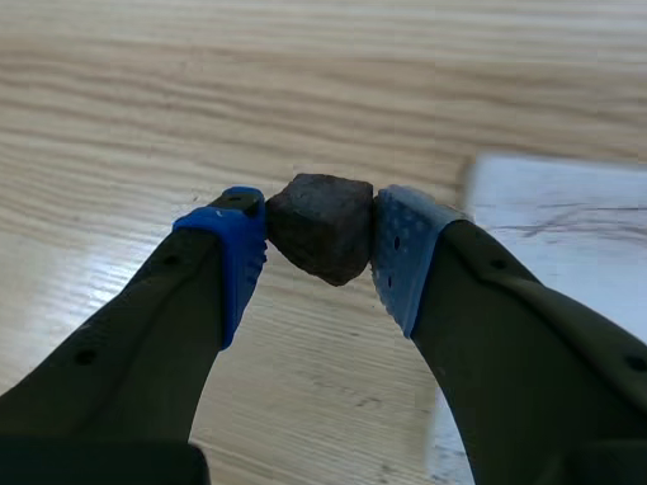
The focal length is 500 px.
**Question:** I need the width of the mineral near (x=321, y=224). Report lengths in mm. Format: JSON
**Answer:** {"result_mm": 29}

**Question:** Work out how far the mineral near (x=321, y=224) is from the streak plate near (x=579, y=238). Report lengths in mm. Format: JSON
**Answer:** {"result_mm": 63}

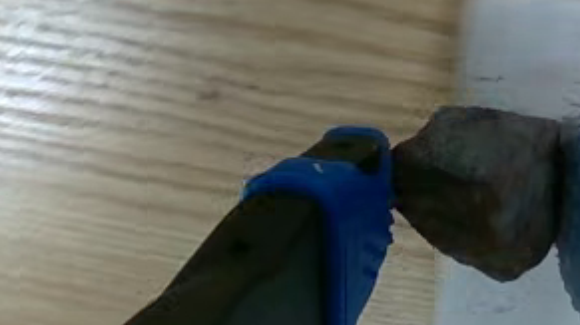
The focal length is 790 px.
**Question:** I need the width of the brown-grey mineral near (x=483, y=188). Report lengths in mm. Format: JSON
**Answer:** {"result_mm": 28}

